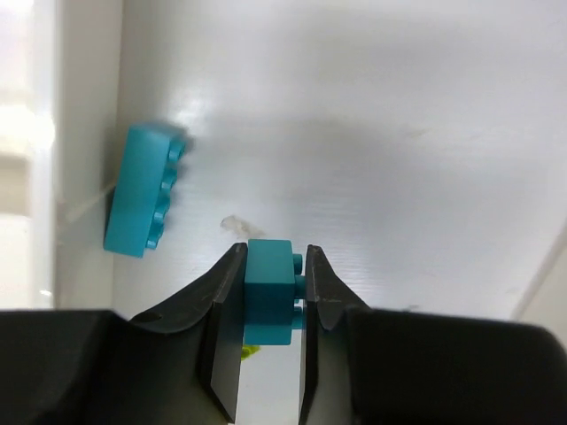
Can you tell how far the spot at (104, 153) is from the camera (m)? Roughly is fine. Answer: About 0.16 meters
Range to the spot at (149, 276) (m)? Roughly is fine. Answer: About 0.21 meters
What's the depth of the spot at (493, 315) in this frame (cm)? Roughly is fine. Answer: About 26 centimeters
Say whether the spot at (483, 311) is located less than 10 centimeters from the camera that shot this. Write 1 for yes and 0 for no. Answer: 0
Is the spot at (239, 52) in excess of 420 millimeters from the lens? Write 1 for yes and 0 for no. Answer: 0
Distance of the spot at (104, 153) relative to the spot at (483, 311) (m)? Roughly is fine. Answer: About 0.27 meters
